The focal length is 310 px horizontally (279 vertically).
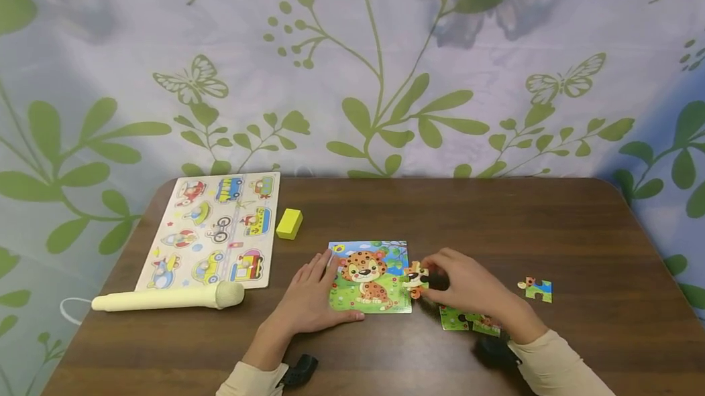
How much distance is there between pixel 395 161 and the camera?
66.3cm

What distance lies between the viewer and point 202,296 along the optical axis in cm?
50.4

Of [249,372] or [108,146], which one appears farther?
[108,146]

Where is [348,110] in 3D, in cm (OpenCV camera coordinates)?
(-0.7, -17.3, 57.6)

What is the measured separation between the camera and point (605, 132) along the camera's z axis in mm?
579

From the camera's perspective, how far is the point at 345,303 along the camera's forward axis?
518mm

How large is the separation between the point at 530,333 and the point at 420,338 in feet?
0.552

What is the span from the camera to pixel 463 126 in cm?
58.9

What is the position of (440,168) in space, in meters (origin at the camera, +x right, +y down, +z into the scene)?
(0.199, -0.073, 0.700)

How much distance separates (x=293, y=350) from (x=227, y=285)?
0.154 metres

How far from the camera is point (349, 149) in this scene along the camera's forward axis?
65.4 centimetres

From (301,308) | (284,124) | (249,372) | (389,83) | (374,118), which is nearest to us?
(249,372)

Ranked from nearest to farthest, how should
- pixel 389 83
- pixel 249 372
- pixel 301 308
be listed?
pixel 249 372 < pixel 301 308 < pixel 389 83

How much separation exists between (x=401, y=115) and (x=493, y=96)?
0.159 metres

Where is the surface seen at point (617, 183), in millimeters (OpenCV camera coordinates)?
(613, -38, 687)

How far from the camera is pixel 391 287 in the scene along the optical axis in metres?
0.533

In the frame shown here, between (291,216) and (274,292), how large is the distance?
6.27 inches

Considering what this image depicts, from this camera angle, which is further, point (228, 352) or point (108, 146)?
point (108, 146)

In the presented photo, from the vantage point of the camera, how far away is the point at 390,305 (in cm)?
51.0

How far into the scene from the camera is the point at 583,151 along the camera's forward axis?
61.7 cm

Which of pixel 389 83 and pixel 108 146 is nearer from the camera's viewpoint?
pixel 389 83

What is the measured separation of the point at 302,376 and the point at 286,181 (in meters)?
0.442

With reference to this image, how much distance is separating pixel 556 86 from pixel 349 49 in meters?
0.344
